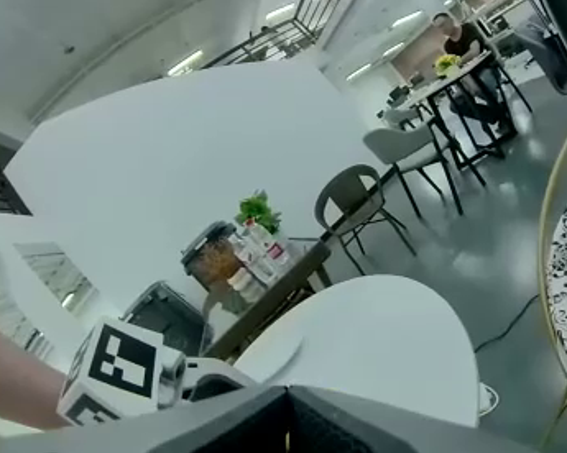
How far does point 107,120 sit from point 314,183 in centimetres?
260.6

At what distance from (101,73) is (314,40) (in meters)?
4.689

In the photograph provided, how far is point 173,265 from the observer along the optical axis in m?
2.564

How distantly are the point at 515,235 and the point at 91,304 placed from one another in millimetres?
5440

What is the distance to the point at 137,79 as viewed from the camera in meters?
4.813

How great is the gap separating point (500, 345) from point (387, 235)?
1424 mm

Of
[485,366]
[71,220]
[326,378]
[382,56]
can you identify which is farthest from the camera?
[382,56]

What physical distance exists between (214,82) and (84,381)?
342.7 cm

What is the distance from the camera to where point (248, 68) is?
3.025 metres

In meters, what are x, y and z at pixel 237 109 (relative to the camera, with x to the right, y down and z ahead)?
(-0.546, -1.415, 2.897)

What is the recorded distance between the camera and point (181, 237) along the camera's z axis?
2.607m

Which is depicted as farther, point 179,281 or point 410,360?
point 179,281

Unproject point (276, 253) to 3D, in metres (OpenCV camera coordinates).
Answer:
(-0.027, 0.108, 0.993)

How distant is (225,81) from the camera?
9.596ft

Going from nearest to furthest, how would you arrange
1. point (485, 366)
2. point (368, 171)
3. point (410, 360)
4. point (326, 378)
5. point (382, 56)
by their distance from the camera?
1. point (410, 360)
2. point (326, 378)
3. point (485, 366)
4. point (368, 171)
5. point (382, 56)

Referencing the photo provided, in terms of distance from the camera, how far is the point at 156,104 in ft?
8.927

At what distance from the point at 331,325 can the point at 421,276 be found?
1.193 meters

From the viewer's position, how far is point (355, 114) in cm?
328.6

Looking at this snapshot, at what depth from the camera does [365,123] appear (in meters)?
3.308

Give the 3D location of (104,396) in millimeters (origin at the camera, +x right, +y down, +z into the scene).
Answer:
(-118, 105, 117)

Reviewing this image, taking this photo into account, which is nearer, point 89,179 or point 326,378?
point 326,378

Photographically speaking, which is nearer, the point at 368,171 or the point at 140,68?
the point at 368,171

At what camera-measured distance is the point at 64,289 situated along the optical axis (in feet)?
11.674
